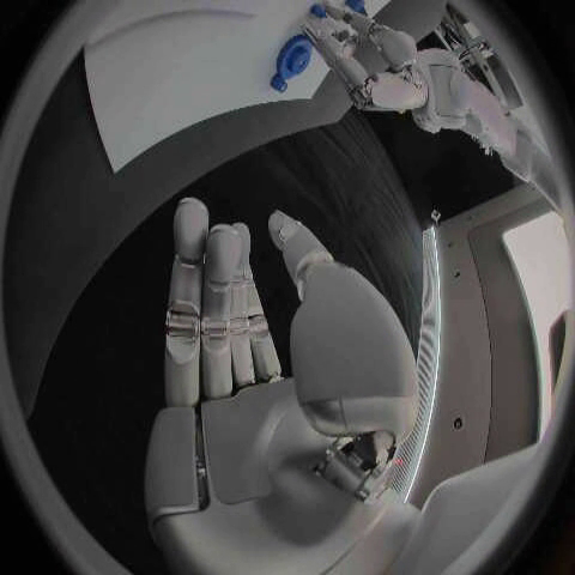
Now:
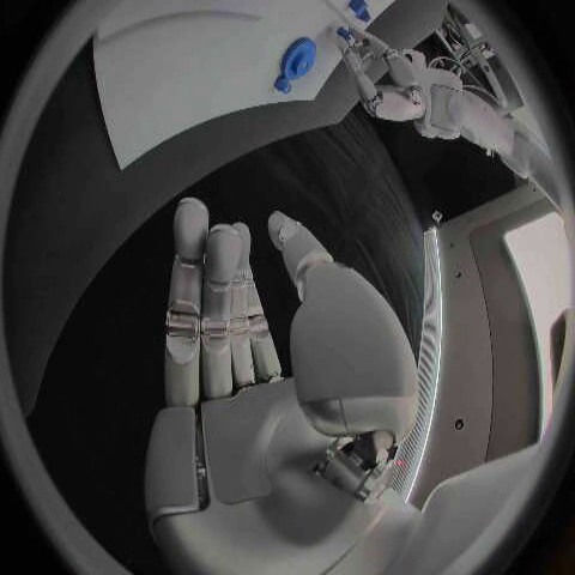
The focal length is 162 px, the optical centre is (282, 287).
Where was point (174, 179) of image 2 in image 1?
[171, 178]
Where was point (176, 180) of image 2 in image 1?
[174, 180]
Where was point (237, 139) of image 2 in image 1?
[235, 139]
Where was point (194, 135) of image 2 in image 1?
[191, 135]
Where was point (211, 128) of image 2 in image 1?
[208, 128]
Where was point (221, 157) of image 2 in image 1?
[218, 157]
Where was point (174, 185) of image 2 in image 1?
[171, 184]
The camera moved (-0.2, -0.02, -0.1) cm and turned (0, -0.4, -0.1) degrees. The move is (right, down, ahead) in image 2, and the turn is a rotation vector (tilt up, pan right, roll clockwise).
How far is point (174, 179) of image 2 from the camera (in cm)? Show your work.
In image 1: (171, 178)
Lens distortion: too large to triangulate
Depth: about 19.7 cm
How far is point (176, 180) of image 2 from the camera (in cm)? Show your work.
In image 1: (174, 180)
Lens distortion: too large to triangulate
Depth: about 20.3 cm
